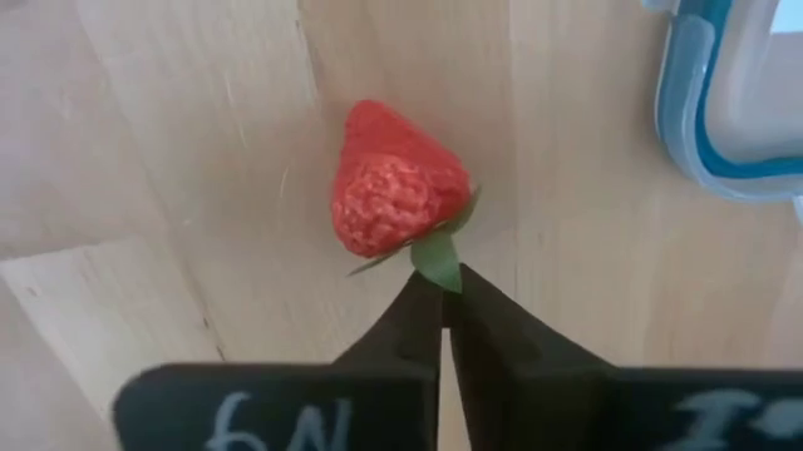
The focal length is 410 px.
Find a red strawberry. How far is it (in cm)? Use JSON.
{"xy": [403, 192], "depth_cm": 7.7}
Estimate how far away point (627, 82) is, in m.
0.099
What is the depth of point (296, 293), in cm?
11.6
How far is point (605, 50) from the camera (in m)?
0.096
